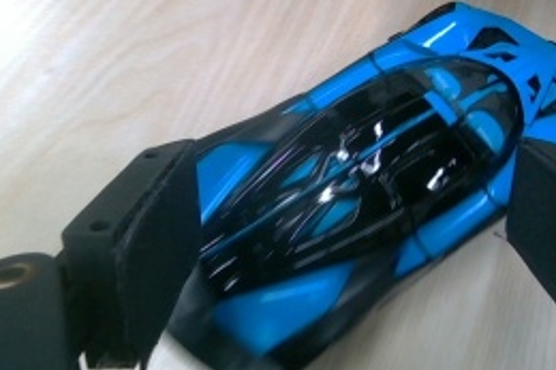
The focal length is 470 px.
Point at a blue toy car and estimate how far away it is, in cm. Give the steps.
Position in the image: (356, 180)
Opposite edges: (296, 98), (422, 263)
Size in the image = sqrt((422 - 296)^2 + (263 - 98)^2) = 208 px
Actual size ≈ 5.9 cm
Depth = focal length * actual size / size in the image = 470 * 5.9 / 208 = 13.3 cm
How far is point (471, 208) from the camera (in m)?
0.126
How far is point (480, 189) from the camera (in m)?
0.127
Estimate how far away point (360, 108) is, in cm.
13.2
